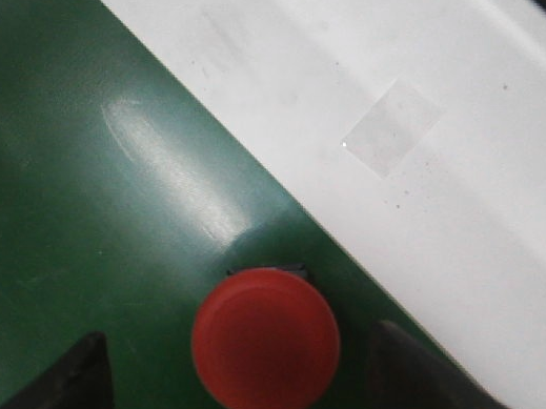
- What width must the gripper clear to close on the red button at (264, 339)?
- Roughly 38 millimeters.
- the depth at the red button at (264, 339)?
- Roughly 131 millimeters.
